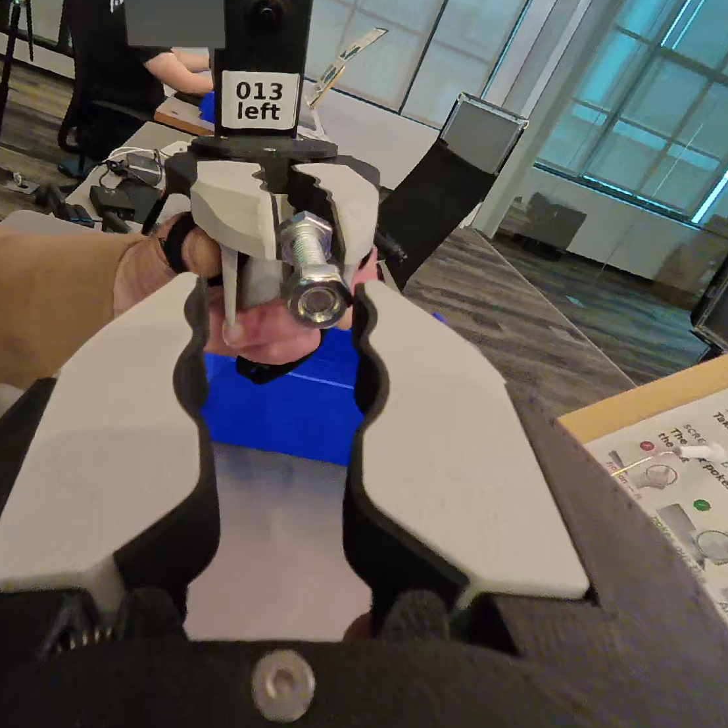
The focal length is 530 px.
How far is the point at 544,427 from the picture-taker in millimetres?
91

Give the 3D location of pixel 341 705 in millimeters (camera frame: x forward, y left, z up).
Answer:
(53, 3, -31)

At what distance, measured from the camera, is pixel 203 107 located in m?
1.918

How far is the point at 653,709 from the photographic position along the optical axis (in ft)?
0.200

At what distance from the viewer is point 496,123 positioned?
186.1 cm

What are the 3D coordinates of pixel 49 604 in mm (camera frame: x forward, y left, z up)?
(58, 36, -27)

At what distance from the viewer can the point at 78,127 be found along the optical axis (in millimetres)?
2033

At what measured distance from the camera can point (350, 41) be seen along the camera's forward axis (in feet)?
15.346

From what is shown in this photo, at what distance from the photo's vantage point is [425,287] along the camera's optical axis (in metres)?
3.504

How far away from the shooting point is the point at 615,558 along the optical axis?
74mm

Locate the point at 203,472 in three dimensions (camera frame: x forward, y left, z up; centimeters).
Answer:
(7.5, 2.4, -1.5)

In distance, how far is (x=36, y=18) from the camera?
10.579ft
